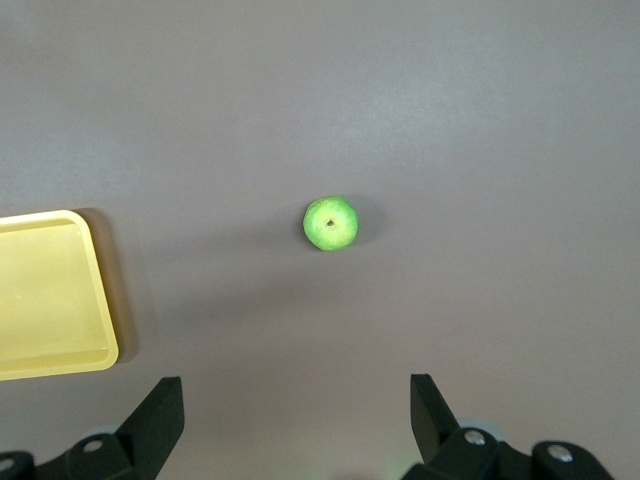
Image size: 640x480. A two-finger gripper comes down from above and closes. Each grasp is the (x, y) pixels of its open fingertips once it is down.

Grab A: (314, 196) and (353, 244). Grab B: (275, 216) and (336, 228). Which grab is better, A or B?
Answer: A

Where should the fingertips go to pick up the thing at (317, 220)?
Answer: [[300, 217], [362, 228]]

